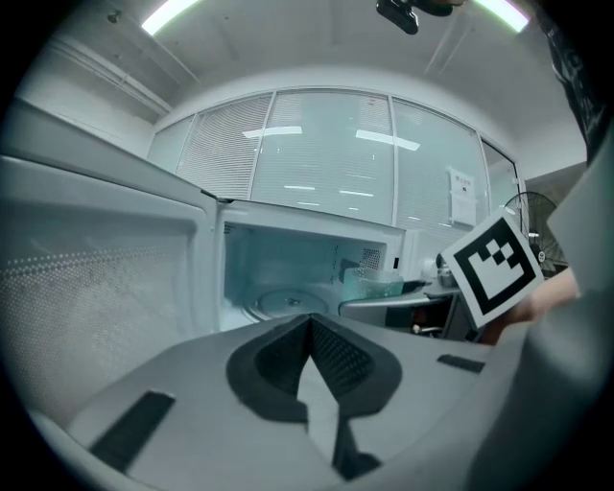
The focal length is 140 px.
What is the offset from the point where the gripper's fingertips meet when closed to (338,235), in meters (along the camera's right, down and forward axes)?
(0.040, -0.069, 0.118)

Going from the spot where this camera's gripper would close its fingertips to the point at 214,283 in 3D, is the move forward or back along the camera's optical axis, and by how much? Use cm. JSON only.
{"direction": "forward", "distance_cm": 7.4}

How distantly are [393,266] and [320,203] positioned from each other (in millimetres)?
799

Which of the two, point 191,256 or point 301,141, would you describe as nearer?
point 191,256

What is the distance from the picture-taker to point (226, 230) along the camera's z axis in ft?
0.673

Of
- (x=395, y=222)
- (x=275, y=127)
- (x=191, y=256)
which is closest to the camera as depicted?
(x=191, y=256)

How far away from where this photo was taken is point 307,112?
3.217 feet

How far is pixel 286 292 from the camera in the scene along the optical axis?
0.397 meters

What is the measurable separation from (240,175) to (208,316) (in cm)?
119.9

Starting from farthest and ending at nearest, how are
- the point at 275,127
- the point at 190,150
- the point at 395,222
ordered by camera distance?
the point at 190,150 → the point at 275,127 → the point at 395,222

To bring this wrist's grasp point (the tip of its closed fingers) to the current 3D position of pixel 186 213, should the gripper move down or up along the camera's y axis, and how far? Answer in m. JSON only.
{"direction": "up", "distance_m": 0.085}

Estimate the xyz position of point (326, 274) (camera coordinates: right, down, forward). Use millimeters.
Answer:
(62, 101, 480)

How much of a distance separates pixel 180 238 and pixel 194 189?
52mm

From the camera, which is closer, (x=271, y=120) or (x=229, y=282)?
(x=229, y=282)

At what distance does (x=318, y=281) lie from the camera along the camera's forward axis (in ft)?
1.578

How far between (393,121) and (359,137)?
0.394 meters

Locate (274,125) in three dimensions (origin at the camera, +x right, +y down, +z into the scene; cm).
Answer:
(-28.7, -103.1, 101.9)

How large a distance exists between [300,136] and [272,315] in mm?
1232

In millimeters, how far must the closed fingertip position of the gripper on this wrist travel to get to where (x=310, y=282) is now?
375

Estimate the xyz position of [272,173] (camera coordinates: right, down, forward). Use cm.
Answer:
(-26.9, -54.9, 102.2)

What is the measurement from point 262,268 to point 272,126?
1.248 metres

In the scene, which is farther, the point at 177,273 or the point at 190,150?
the point at 190,150

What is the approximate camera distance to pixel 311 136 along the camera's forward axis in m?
0.979

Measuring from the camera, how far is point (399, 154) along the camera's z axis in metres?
0.899

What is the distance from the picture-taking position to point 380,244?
0.256m

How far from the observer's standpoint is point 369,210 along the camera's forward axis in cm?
94.1

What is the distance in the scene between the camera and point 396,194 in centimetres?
91.1
